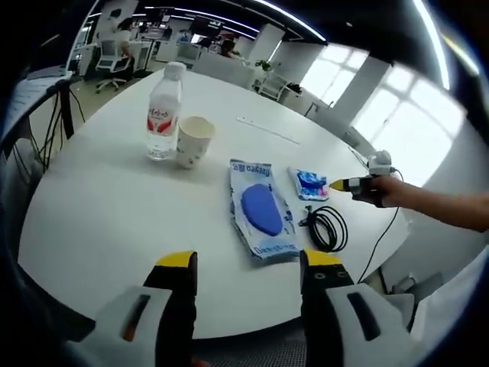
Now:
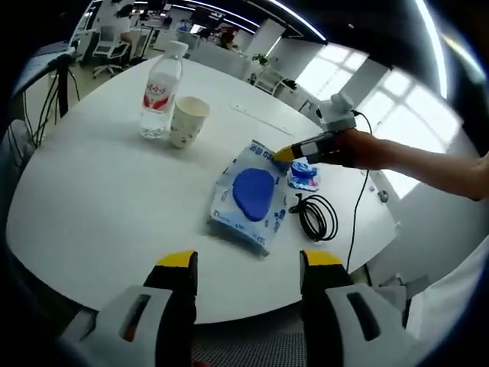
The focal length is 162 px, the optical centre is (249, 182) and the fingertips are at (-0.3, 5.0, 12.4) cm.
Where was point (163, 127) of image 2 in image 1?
[169, 149]
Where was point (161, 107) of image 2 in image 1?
[165, 130]
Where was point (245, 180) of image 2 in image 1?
[253, 195]
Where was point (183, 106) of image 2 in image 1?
[187, 129]
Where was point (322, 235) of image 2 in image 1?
[332, 246]
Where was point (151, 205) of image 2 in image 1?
[163, 227]
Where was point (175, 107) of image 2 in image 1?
[179, 129]
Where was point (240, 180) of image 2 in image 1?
[248, 196]
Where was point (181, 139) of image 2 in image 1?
[188, 160]
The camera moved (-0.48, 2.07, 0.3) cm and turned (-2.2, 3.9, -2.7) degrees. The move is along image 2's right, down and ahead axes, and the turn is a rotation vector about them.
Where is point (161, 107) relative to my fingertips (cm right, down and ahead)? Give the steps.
Match in image 1: (165, 130)
Lens distortion: too large to triangulate
Depth by eye ≈ 20.9 cm
Right of the camera ≈ -13.9 cm
Down from the camera ≈ -11.9 cm
From the fingertips = (right, down, depth) - fingertips = (-13.9, -11.9, 20.9) - (-0.3, 5.0, 12.4) = (-13.6, -16.9, 8.5) cm
Between the fingers? no
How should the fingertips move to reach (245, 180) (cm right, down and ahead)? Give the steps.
Match in image 1: (253, 195)
Lens distortion: small
With the camera's turn undone = (253, 195) rotated by (2.2, -3.9, 2.7) degrees = (242, 189)
Shift in y = 189 - 180 = 9 px, too small to triangulate
Depth by eye ≈ 28.1 cm
Right of the camera = (x - centre x) · depth / focal length = (245 - 249) · 28.1 / 162 = -0.7 cm
Down from the camera = (y - centre y) · depth / focal length = (180 - 182) · 28.1 / 162 = -0.3 cm
From the fingertips = (right, down, depth) - fingertips = (-0.7, -0.3, 28.1) - (-0.3, 5.0, 12.4) = (-0.4, -5.3, 15.7) cm
Between the fingers? no
